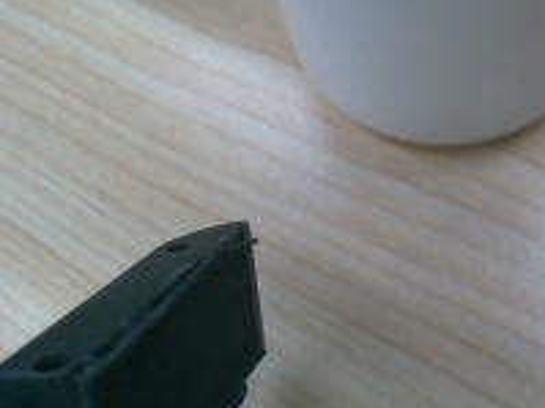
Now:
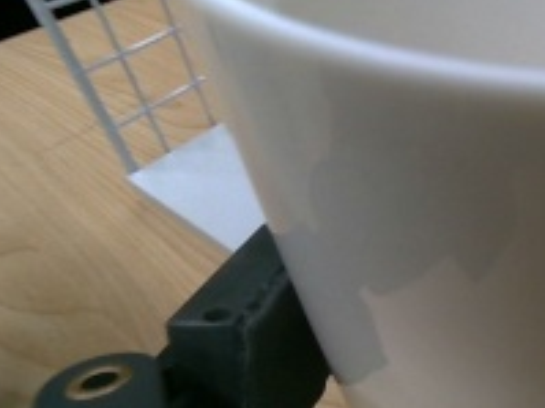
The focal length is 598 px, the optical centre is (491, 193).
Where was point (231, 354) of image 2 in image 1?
moved
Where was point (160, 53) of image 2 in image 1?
out of view
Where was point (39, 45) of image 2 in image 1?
out of view
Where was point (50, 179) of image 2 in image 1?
out of view
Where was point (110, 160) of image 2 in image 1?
out of view
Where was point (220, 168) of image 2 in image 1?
out of view
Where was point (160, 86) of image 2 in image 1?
out of view
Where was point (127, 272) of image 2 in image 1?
out of view
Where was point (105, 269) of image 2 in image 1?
out of view
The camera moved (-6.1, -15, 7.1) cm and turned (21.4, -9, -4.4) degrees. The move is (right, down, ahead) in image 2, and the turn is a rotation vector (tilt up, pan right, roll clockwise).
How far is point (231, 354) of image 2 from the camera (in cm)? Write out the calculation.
Same point in image 1: it moved, so can't triangulate
Depth by eye: about 6.3 cm
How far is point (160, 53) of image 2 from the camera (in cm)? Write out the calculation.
Same point in image 1: out of view, so can't triangulate
Depth by eye: about 36.6 cm
